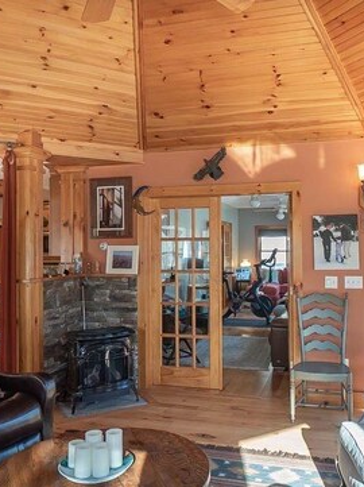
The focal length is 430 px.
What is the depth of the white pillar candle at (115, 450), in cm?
185.8
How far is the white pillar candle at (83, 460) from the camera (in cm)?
176.7
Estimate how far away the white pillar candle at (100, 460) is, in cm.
178.5
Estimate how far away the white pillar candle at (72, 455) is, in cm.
182.7
